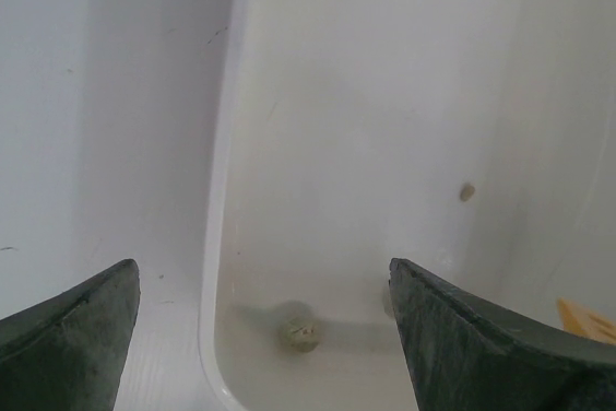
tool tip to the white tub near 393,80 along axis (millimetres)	228
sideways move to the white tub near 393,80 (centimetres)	right 10.6
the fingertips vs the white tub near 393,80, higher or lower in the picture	lower
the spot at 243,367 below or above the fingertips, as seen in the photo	below
